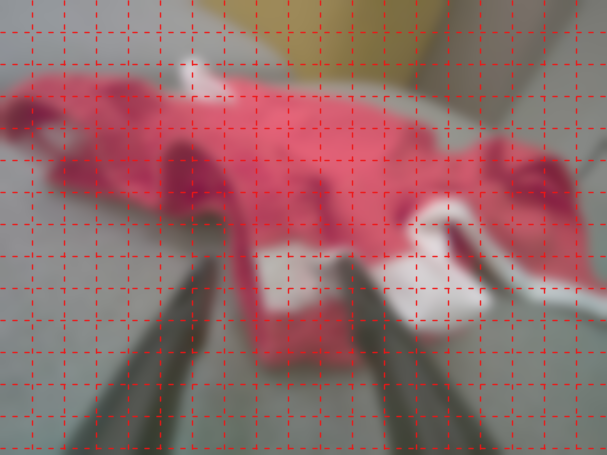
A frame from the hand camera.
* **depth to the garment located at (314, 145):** 18.2 centimetres
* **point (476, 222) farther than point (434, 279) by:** 3.8 centimetres
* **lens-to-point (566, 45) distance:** 78.0 centimetres
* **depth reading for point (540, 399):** 13.3 centimetres
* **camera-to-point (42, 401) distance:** 7.6 centimetres
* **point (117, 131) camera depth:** 11.6 centimetres
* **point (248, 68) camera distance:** 50.8 centimetres
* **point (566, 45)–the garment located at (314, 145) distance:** 95.1 centimetres
